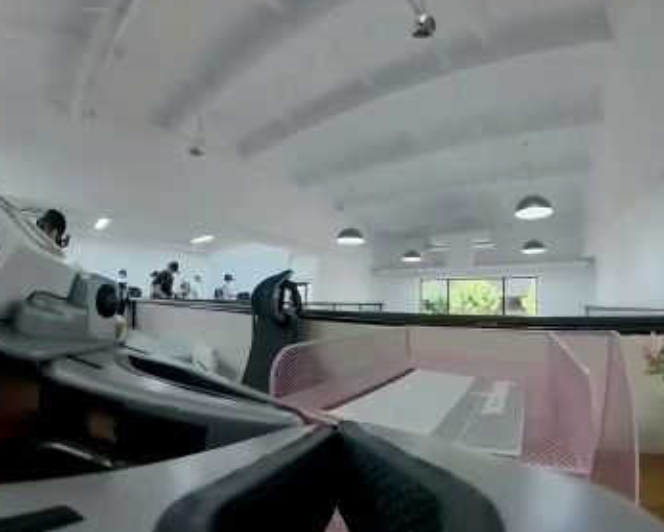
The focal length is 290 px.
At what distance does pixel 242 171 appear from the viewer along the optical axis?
4.96 meters

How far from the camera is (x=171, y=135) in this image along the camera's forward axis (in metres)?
4.12

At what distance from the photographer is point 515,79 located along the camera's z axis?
263.6 cm

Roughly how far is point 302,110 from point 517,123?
2919 mm

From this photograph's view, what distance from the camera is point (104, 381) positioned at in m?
0.09

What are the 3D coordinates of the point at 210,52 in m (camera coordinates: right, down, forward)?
(-1.315, -2.301, 2.619)

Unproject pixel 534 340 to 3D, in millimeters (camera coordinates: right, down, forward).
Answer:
(300, 109, 367)

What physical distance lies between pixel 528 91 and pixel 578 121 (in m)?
0.97

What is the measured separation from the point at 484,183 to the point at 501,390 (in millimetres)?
5242

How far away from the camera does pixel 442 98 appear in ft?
10.44

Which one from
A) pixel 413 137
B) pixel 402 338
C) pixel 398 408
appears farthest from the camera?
pixel 413 137

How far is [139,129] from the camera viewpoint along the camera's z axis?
3814mm

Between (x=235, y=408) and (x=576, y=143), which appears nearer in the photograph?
(x=235, y=408)

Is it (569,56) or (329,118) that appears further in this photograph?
(329,118)

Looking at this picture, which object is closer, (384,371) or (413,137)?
(384,371)

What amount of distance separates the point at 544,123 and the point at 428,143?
1635 millimetres

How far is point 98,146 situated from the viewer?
11.792 feet

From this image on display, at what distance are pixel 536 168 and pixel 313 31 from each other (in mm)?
3851

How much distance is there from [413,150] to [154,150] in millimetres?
4050

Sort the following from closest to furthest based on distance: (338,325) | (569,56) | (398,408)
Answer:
(398,408) → (338,325) → (569,56)

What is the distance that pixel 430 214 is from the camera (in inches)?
216.10

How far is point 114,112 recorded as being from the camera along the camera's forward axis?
10.707ft

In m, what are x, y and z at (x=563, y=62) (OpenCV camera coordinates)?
(2.432, -2.205, 2.222)
